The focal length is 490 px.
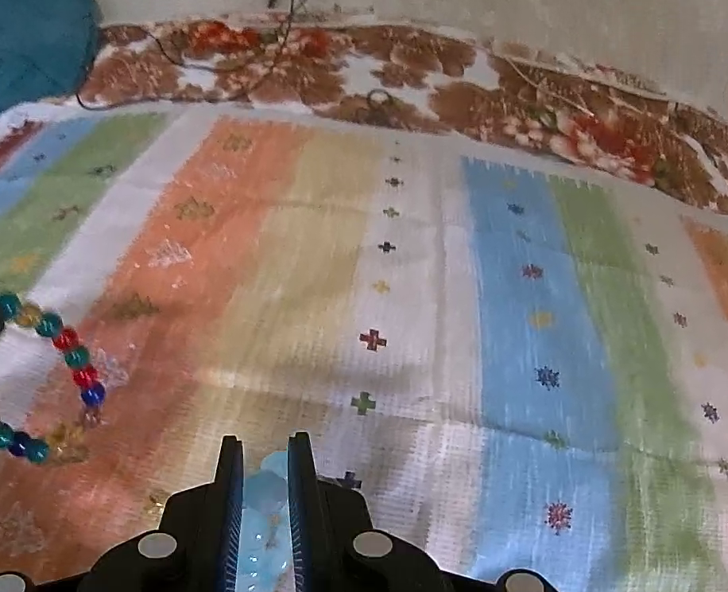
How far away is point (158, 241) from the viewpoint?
425 millimetres

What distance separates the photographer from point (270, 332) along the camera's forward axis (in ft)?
1.187

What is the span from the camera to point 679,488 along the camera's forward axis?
30.2 centimetres

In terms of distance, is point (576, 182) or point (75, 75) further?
point (75, 75)

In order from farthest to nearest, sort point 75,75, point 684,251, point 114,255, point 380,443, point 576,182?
point 75,75
point 576,182
point 684,251
point 114,255
point 380,443

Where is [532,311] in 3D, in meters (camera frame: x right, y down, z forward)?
(0.149, 0.011, 0.414)

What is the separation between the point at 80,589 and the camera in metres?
0.056

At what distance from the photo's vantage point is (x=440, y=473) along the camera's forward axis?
0.967ft

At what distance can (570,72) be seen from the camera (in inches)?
30.22

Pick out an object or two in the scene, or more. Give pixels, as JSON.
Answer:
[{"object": "multicoloured bead bracelet", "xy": [33, 379]}]

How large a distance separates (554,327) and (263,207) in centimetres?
29.7

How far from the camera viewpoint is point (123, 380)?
0.316 meters

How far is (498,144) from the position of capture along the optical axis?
0.658 meters

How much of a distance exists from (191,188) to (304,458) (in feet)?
1.454

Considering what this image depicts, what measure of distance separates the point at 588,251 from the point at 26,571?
0.573 metres

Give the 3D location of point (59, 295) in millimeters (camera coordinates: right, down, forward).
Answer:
(-259, -4, 361)

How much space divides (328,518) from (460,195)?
0.488 meters

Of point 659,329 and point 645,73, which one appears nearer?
point 659,329
